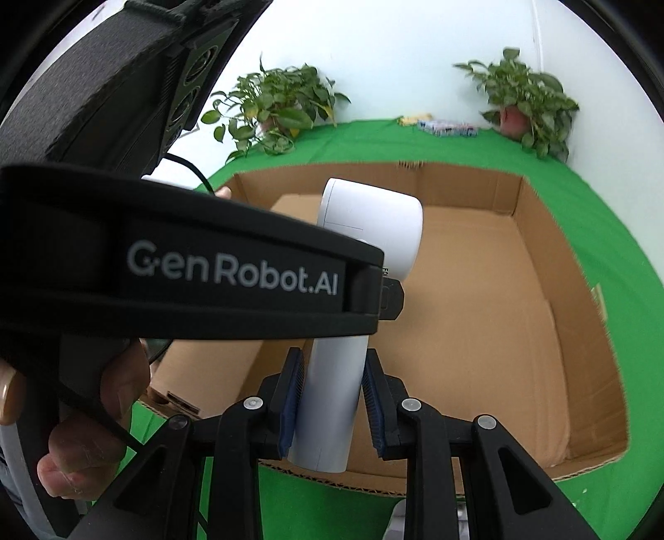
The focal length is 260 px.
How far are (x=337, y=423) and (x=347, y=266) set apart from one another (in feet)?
0.194

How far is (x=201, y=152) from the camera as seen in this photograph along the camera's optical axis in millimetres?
1066

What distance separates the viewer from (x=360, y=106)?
0.830 metres

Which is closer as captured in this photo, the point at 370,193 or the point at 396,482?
the point at 370,193

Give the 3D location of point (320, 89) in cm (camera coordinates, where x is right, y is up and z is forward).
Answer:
(-4.9, 79.8, 78.4)

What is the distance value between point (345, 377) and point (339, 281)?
45 millimetres

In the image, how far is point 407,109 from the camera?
31.15 inches

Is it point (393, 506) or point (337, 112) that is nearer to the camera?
point (393, 506)

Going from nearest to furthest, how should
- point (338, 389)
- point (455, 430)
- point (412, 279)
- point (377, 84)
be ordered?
point (455, 430) < point (338, 389) < point (412, 279) < point (377, 84)

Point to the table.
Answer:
(602, 233)

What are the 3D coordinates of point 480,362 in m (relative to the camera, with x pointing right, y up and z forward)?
(0.117, -0.056, 0.172)

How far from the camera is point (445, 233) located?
279mm

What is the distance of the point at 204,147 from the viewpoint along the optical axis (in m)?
1.040

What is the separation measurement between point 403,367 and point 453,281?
10.4cm

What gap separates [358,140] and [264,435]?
2.408ft

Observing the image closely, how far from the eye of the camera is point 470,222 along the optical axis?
286 millimetres

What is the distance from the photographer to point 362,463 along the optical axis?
0.142 m

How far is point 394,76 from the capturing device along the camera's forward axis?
27.45 inches
